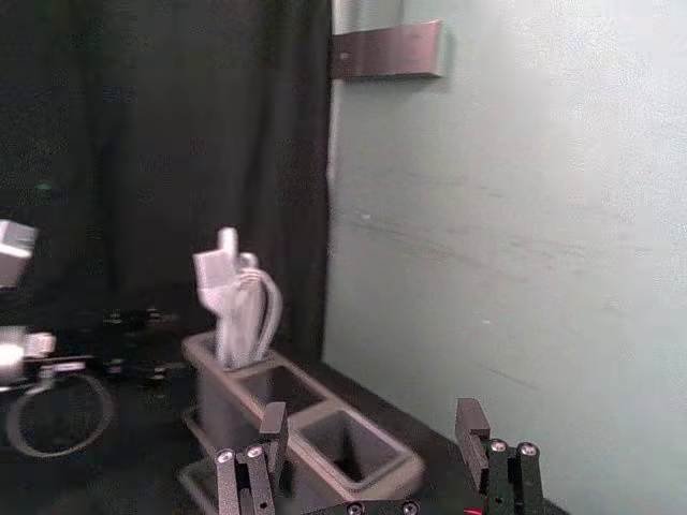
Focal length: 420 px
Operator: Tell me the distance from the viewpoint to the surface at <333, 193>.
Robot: Roughly 103.4cm from the viewpoint.
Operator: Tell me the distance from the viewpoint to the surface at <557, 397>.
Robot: Roughly 73.2cm from the viewpoint.
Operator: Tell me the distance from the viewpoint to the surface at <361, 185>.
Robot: Roughly 97.2cm from the viewpoint.
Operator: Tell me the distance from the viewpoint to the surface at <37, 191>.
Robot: Roughly 72.5cm from the viewpoint.
